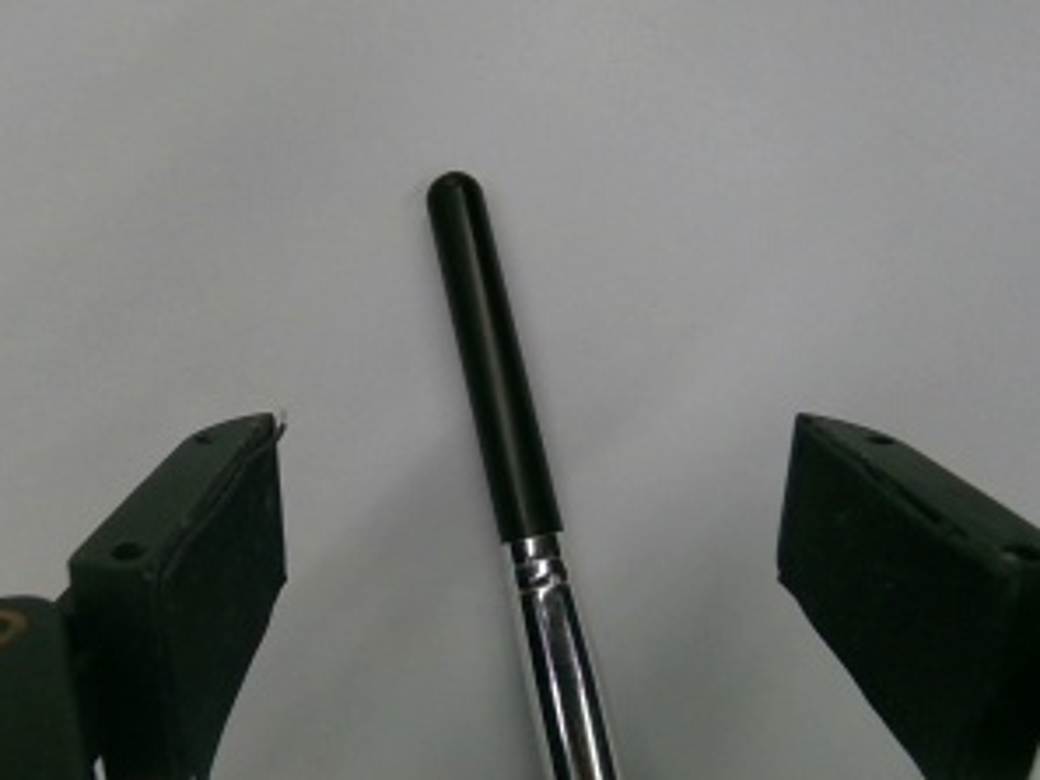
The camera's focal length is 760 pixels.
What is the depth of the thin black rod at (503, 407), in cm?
15.0
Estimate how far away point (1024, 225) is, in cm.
14.9
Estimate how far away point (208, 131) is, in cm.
16.6
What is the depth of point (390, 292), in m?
0.16
